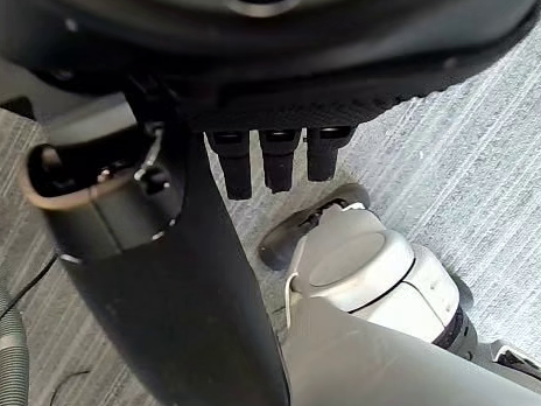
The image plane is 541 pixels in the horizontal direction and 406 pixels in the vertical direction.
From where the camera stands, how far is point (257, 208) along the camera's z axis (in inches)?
23.23

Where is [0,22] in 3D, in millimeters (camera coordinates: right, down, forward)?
(-37, -25, 46)

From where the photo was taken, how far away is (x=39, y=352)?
639 mm

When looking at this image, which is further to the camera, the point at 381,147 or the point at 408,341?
the point at 381,147

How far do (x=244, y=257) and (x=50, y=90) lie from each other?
0.06m

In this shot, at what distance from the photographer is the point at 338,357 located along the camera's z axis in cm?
17.8

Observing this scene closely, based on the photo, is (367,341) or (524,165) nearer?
(367,341)

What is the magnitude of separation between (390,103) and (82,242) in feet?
0.21

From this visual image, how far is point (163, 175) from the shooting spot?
63mm

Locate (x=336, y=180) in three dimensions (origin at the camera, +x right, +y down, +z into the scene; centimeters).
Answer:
(10.4, -3.6, 58.2)

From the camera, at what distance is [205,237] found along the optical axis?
0.07 metres

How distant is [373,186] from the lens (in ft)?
1.90

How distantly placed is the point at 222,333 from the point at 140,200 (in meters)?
0.04

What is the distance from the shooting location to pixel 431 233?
584 mm

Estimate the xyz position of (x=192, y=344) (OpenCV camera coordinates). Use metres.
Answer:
(-0.019, 0.034, 0.082)

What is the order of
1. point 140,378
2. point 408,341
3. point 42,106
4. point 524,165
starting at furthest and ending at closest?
point 524,165
point 408,341
point 140,378
point 42,106

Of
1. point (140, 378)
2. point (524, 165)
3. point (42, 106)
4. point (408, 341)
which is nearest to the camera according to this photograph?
point (42, 106)

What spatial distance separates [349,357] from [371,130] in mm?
456

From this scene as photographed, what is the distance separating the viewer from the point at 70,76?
2.17 inches

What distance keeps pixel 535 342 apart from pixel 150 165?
28.76 inches

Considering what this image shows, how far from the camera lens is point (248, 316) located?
9.1cm
